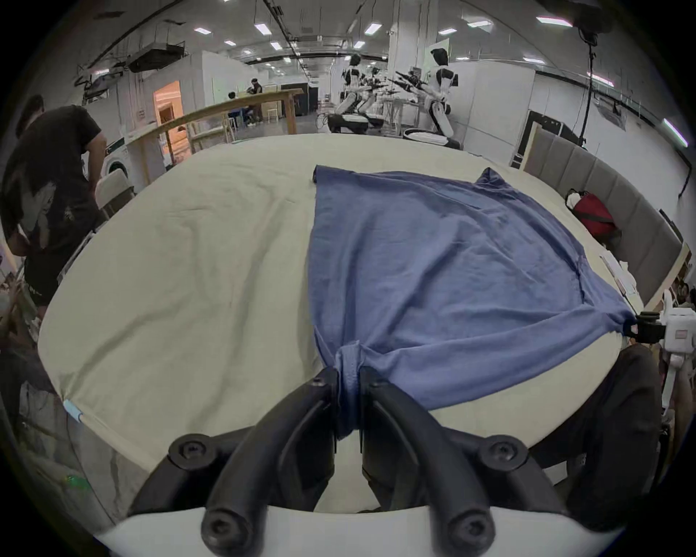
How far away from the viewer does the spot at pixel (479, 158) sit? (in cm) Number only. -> 85.2
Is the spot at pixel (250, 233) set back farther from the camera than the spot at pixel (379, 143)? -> No
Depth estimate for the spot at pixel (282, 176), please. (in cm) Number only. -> 41.4
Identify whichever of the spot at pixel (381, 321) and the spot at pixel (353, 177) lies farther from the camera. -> spot at pixel (353, 177)
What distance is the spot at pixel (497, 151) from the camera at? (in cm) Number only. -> 198.8
